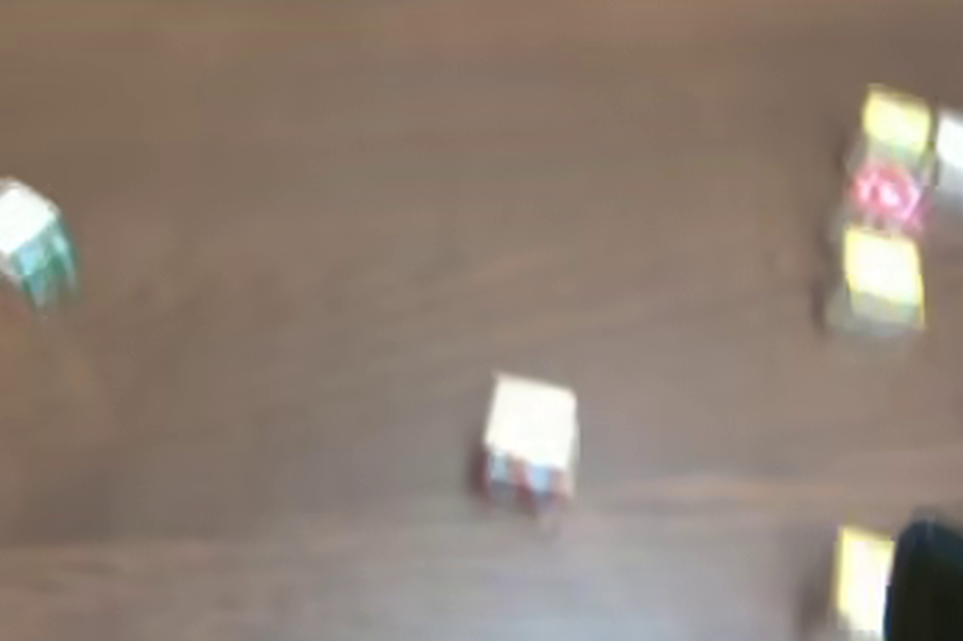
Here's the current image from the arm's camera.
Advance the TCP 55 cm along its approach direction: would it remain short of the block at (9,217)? no
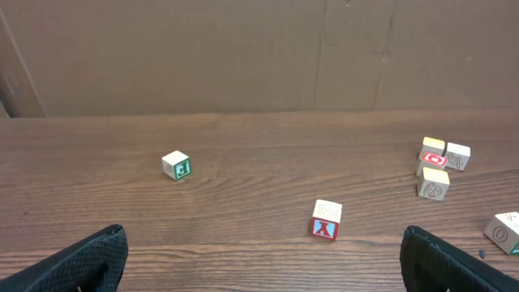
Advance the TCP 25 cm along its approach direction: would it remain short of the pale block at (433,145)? yes
